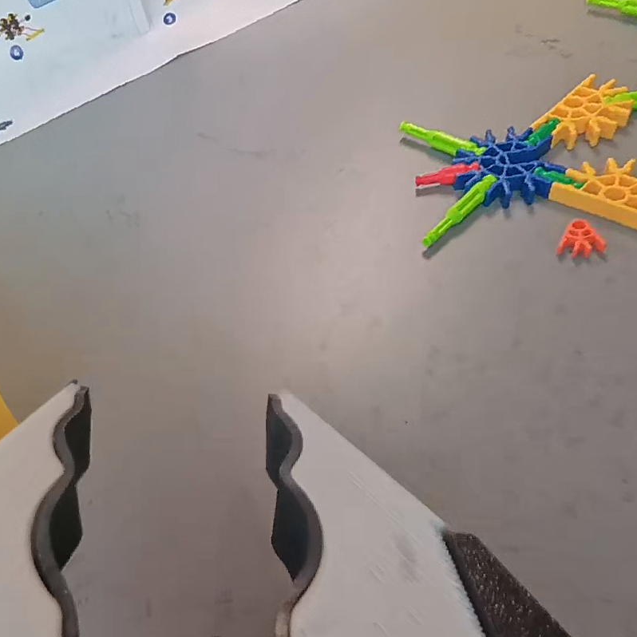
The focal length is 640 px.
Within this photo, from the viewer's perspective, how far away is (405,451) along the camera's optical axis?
0.191 metres

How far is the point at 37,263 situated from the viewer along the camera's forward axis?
262 mm

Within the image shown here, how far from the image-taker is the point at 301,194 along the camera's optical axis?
0.277 m

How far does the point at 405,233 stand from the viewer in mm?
255

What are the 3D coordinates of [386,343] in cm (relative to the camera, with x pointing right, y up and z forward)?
(2.0, -1.1, 22.0)

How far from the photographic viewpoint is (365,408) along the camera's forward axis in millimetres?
202

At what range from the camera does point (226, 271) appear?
0.249 m

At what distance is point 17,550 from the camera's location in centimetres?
7.8

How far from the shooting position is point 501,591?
0.085m

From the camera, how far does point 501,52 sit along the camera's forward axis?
32.7 cm
